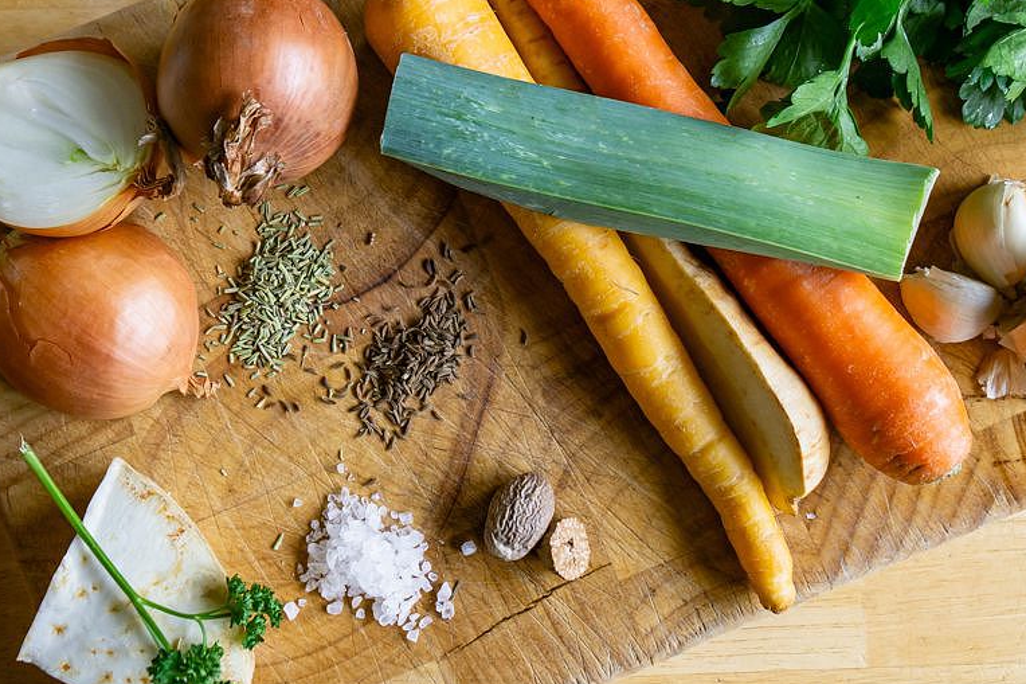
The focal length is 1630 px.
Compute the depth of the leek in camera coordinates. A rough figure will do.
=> About 538 mm from the camera.
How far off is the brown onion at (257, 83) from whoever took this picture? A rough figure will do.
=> That's 520 mm.
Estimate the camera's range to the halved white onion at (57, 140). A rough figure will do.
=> That's 532 mm.
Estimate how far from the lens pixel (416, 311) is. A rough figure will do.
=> I'd say 572 mm.
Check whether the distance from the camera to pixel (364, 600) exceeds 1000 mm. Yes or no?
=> No.
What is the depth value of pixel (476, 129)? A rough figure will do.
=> I'd estimate 539 mm.
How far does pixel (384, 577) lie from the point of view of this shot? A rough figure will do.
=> The camera is 548 mm from pixel (384, 577).
